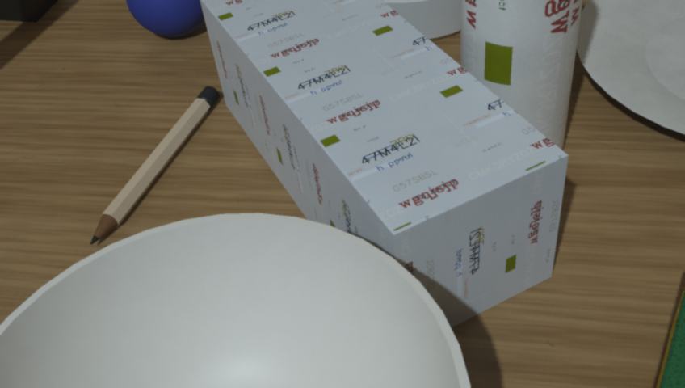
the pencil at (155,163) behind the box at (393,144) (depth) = 10.6 centimeters
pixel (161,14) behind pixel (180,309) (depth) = 18.1 centimeters
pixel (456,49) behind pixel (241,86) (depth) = 7.7 centimeters
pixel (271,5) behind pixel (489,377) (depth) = 8.5 centimeters
